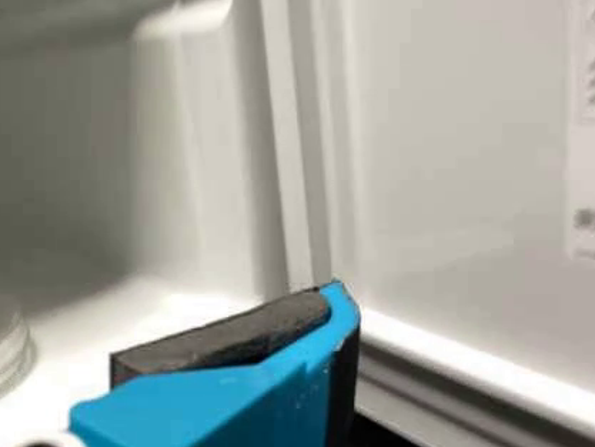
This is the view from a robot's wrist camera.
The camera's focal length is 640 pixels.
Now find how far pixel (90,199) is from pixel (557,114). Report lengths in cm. around 27.1 cm
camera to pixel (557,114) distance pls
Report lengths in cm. around 17.5 cm
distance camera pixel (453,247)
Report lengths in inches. around 8.5 in
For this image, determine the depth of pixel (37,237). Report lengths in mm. around 427 mm
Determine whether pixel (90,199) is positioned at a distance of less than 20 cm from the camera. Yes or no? no
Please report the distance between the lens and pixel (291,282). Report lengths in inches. around 11.1 in
